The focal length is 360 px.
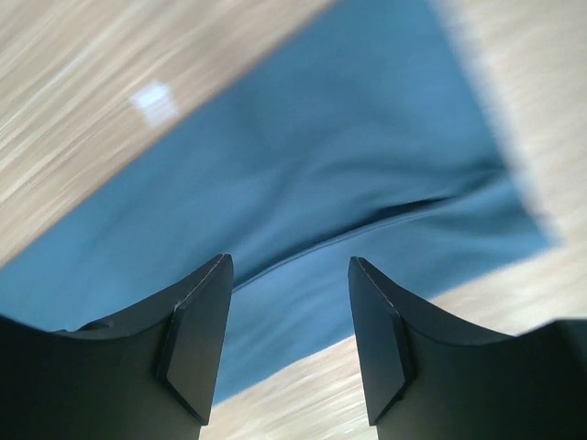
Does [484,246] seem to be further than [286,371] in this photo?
No

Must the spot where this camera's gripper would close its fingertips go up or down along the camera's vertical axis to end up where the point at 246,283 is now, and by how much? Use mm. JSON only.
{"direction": "down", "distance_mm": 37}

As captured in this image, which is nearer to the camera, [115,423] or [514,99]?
[115,423]

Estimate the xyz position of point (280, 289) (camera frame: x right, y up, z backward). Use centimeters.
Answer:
(-1.3, -5.9, -30.7)

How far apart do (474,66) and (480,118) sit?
0.114 ft

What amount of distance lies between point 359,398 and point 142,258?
0.24m

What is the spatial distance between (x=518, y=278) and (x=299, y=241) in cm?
18.0

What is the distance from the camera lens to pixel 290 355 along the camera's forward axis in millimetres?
332

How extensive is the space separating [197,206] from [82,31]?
144 millimetres

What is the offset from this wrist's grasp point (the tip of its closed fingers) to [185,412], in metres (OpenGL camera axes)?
(-0.024, -0.029, 0.062)

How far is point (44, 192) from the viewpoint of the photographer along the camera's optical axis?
0.29 m

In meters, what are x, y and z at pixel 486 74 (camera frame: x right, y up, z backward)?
(0.128, 0.097, -0.237)

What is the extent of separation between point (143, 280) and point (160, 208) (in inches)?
2.74

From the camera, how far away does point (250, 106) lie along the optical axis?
25.5cm

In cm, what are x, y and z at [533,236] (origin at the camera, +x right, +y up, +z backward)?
(18.4, -1.3, -27.5)

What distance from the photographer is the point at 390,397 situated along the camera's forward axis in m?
0.08

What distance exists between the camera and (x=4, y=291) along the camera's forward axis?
325mm

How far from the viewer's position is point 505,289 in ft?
0.96

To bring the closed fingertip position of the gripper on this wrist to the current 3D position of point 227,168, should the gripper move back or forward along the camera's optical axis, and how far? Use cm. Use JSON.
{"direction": "forward", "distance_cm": 12.1}

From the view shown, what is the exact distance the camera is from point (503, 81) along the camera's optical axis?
0.780 ft

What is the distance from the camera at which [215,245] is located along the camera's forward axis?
29.4 centimetres

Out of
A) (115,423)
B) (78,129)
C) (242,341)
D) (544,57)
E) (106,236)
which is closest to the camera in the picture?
(115,423)

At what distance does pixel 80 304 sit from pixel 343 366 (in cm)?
24.7

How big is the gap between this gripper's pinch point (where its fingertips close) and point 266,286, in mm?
164

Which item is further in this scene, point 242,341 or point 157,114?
point 242,341

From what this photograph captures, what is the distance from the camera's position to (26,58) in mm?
254

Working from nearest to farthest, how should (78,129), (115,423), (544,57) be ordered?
(115,423)
(544,57)
(78,129)
